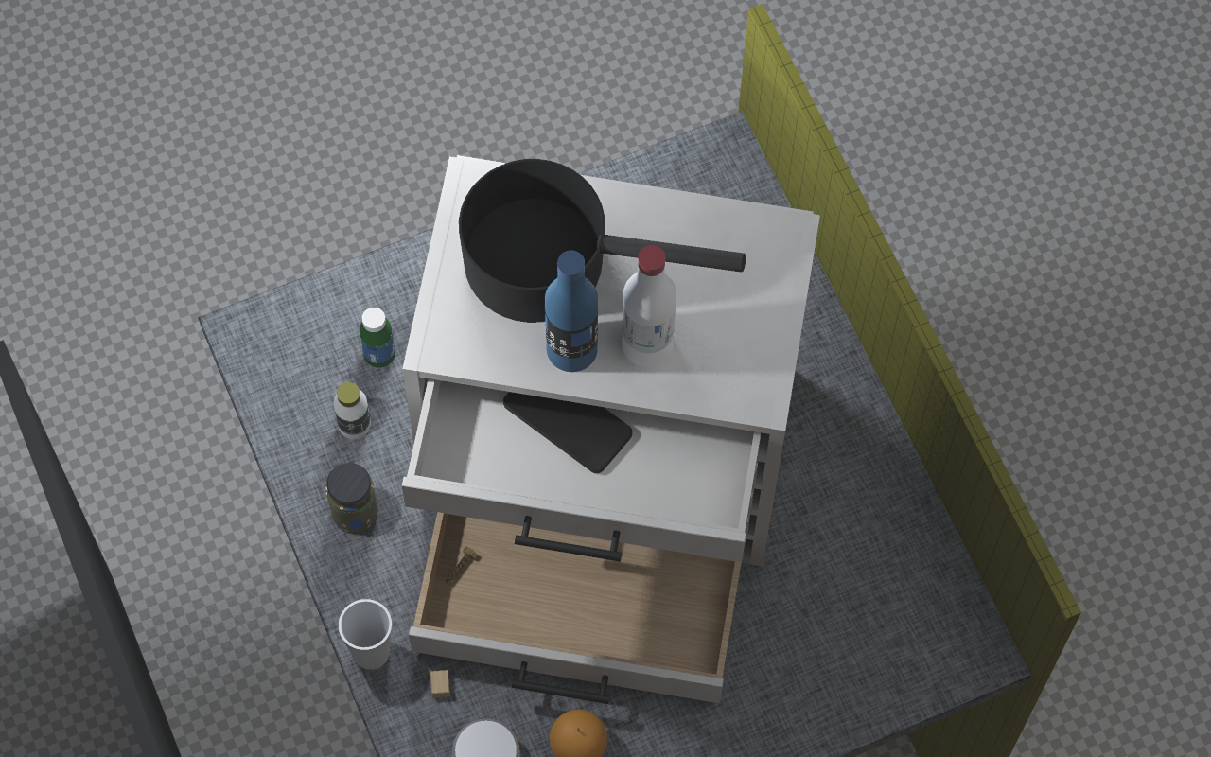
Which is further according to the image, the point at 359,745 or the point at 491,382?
the point at 359,745

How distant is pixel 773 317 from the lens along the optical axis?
3.314 meters

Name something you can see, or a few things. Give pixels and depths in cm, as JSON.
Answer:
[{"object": "bottle", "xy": [649, 310], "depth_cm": 315.3}, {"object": "cup", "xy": [366, 632], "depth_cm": 362.1}]

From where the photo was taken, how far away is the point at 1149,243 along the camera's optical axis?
4.770 metres

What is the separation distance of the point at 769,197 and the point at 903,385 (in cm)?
37.4

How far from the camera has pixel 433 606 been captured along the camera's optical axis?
3.634 metres

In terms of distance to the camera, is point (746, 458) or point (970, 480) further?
point (970, 480)

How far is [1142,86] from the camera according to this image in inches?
192.59

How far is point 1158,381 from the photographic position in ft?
15.315

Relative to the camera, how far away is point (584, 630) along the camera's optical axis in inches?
142.59

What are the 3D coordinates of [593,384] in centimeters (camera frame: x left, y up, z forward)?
(1.4, -0.7, 327.8)

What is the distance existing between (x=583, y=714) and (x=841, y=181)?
75.8cm

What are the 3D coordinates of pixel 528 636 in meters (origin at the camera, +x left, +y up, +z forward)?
(0.099, -0.332, 3.618)

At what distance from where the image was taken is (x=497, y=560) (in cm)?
365.9

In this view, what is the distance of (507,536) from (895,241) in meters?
1.333

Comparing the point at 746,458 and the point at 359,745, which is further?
the point at 359,745

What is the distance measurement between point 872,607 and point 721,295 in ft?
1.834

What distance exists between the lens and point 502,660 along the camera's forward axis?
11.745 ft
